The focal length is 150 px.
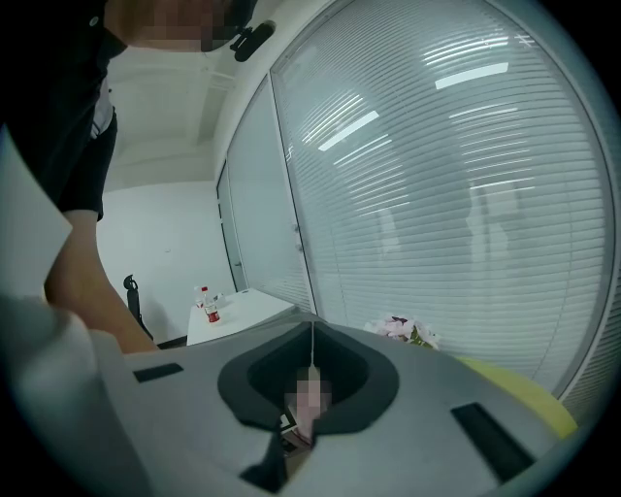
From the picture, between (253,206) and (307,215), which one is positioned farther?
(253,206)

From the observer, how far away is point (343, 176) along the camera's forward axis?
485 millimetres

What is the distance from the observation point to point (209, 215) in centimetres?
207.4

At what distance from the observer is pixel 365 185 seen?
1.424 ft

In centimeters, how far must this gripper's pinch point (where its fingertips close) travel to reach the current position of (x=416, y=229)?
39.3

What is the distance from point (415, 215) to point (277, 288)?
891 millimetres

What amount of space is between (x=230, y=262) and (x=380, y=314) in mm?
2304

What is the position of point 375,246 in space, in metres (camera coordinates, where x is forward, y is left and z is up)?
(0.447, -0.205, 0.004)

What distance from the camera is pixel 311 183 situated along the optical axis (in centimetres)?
59.6

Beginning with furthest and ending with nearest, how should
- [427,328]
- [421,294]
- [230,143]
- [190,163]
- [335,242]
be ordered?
[190,163] → [230,143] → [335,242] → [421,294] → [427,328]

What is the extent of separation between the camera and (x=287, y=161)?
2.214 ft

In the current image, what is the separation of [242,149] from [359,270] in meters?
1.379

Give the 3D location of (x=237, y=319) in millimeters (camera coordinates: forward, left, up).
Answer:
(712, 412, -400)

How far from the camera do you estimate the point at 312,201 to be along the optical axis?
0.612m

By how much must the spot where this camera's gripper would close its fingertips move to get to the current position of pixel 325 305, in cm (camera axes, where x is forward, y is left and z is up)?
(55.7, -7.2, -22.0)

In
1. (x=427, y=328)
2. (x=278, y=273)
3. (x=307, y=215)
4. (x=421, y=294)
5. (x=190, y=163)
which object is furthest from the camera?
(x=190, y=163)

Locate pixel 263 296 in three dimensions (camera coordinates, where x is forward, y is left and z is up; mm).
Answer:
(1061, 370, -376)

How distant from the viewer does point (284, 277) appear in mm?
874

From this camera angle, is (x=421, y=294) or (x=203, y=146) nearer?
(x=421, y=294)

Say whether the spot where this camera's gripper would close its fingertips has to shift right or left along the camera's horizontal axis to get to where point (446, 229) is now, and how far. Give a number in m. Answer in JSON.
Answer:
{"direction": "right", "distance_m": 0.346}

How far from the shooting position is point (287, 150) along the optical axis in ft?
2.174

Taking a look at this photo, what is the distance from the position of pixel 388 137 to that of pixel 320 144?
0.277m

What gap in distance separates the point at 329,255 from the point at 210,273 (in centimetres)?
222.0

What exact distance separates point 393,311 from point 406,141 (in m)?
0.519

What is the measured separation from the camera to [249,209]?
3.635 feet

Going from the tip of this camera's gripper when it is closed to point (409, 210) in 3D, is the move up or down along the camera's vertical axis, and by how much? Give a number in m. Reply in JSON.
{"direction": "up", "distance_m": 0.155}

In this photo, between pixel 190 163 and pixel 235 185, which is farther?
pixel 190 163
